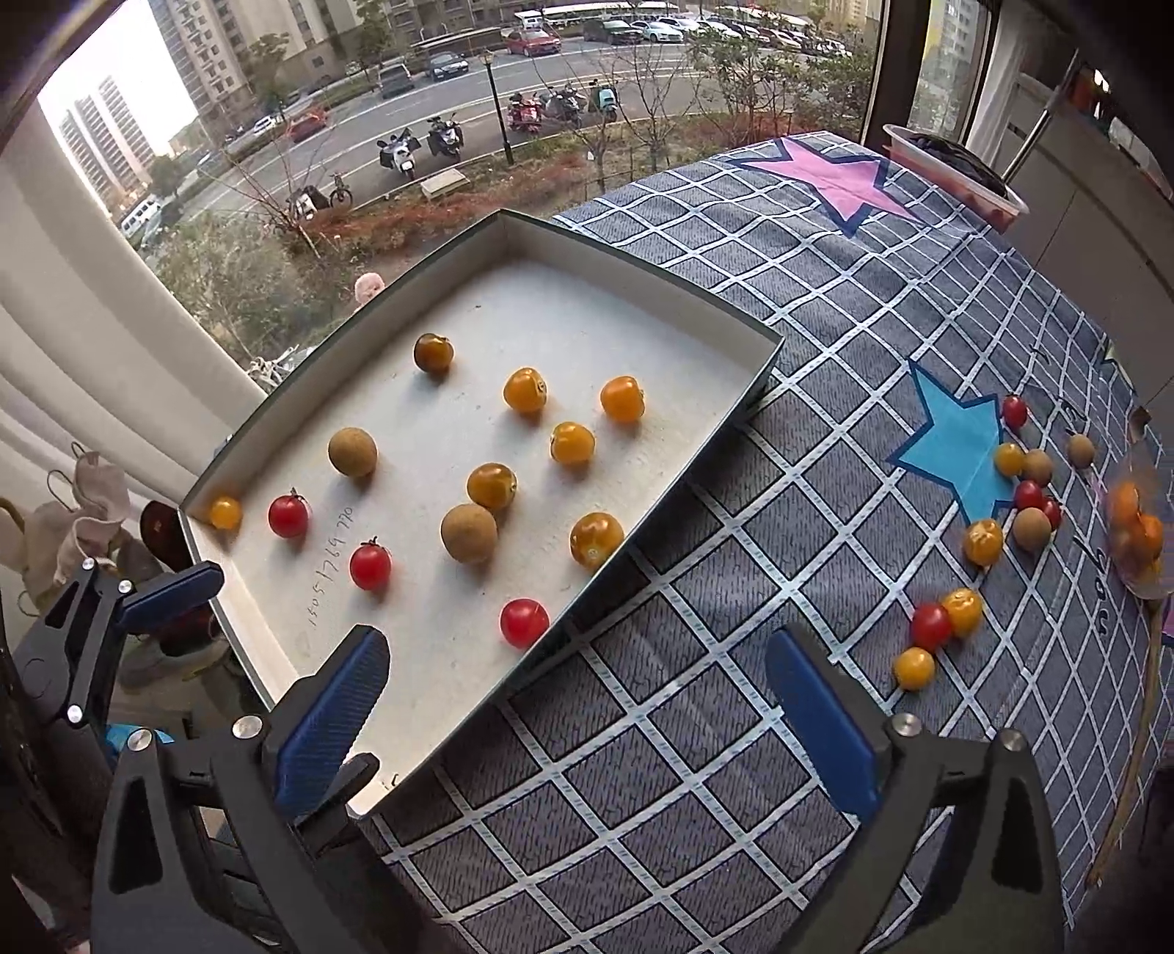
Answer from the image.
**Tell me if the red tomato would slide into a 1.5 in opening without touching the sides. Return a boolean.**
True

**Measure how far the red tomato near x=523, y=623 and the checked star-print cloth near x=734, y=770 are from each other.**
I get 4.3 in.

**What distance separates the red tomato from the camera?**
Depth: 6.8 in.

